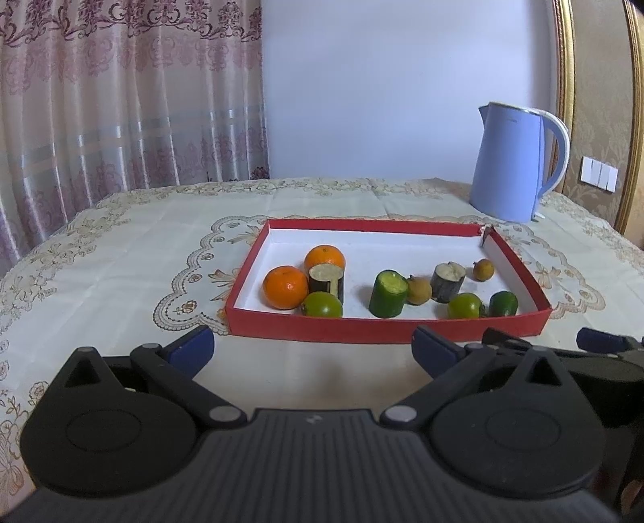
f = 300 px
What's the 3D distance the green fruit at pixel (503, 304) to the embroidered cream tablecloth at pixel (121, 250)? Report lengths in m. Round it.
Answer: about 0.51m
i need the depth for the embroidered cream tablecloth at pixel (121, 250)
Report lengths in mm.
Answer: about 400mm
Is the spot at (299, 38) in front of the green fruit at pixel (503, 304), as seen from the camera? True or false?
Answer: false
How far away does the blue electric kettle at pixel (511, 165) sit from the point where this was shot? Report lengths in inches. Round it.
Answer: about 18in
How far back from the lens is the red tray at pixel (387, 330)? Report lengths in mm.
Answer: about 234mm
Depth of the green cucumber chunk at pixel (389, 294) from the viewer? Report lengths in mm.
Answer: about 263mm
